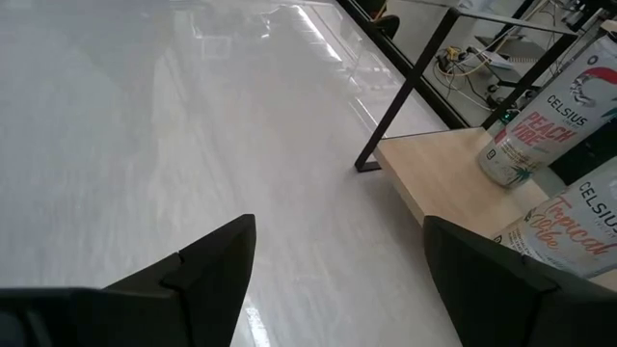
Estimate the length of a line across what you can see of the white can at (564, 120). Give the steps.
Actual size ≈ 5.5 cm
Edges: (540, 94), (582, 139)
Size in the image = √((582 - 540)² + (139 - 94)²) = 62 px
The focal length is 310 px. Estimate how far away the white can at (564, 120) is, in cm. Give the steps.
Distance = focal length × actual size / size in the image = 310 × 5.5 / 62 = 27.5 cm
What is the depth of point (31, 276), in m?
0.20
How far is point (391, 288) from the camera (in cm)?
27.8
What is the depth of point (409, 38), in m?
0.64
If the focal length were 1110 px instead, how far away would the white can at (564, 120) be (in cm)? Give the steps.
Distance = focal length × actual size / size in the image = 1110 × 5.5 / 62 = 98.5 cm
